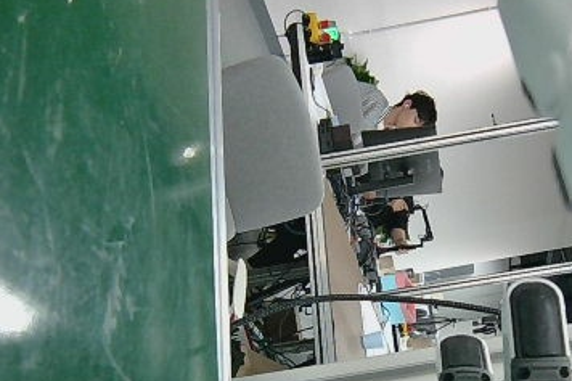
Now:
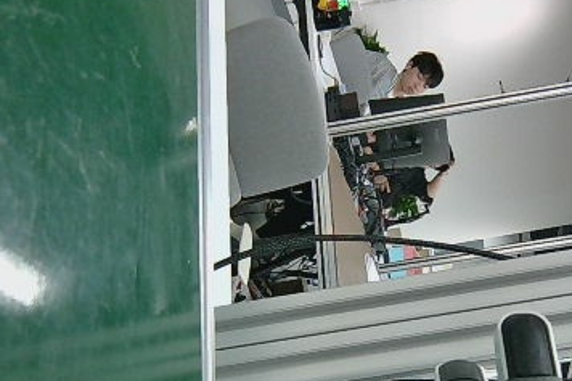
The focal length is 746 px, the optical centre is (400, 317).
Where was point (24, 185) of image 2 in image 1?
[52, 341]
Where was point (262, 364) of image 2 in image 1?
out of view
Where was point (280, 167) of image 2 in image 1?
[275, 203]
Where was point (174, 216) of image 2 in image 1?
[194, 320]
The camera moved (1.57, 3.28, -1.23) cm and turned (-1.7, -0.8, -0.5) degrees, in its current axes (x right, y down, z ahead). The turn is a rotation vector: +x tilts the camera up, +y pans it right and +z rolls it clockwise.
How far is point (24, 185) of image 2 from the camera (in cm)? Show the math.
In image 1: (52, 341)
Lens distortion: small
Corrected for the turn = (52, 341) rotated by (1.7, 0.8, 0.5) degrees = (65, 316)
Shift in y = 316 - 185 = 131 px
Pixels from centre = 316 - 317 = -1 px
Depth = (focal length * move down - pixels from centre * move ahead) / shift = (746 * 3.28 - (-1) * (-1.23)) / 131 = (2446.88 - 1.23) / 131 = 2445.65 / 131 = 18.7 cm
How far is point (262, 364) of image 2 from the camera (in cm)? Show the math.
In image 1: out of view, so can't triangulate
Depth by eye ≈ 47.8 cm
